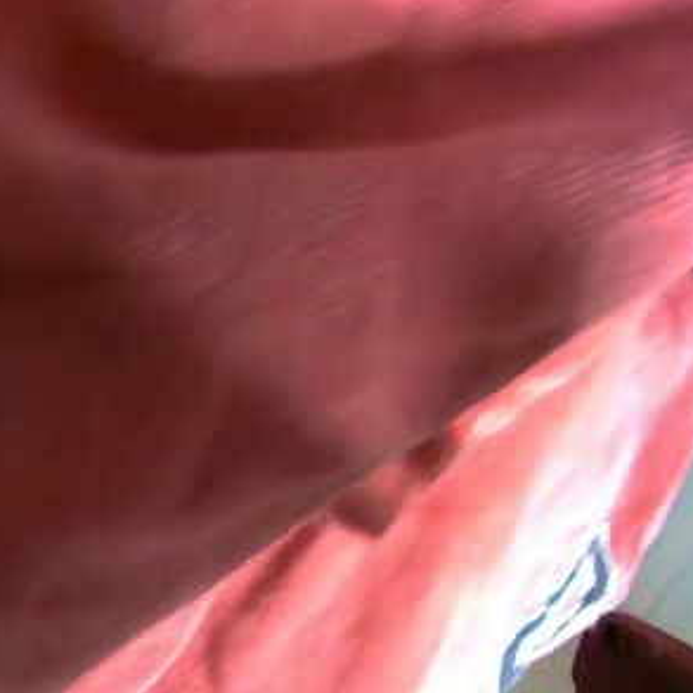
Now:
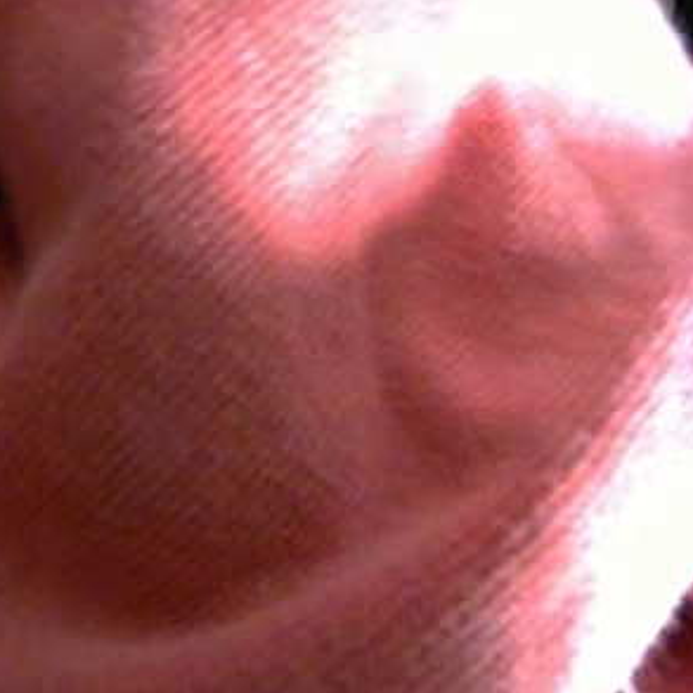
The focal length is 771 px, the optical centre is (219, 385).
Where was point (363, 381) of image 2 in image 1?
out of view
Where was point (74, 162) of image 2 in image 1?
out of view
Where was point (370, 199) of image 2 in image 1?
out of view
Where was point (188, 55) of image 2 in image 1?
out of view
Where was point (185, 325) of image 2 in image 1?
out of view
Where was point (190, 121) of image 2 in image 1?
out of view
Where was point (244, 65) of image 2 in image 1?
out of view
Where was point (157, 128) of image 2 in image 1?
out of view
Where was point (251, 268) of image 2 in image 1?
out of view
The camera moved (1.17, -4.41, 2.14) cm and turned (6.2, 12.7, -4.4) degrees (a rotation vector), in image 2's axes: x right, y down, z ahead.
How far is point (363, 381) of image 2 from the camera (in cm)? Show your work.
In image 1: out of view, so can't triangulate
Estimated depth ≈ 7.3 cm
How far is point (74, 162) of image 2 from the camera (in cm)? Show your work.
In image 1: out of view, so can't triangulate
Estimated depth ≈ 7.3 cm
